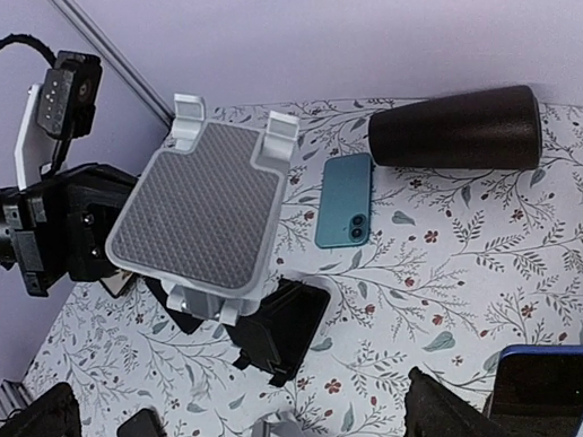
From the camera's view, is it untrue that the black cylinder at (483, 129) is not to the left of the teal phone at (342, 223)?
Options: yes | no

no

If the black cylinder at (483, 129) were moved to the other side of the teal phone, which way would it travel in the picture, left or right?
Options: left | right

left

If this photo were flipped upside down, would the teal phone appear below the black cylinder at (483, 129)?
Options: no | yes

no

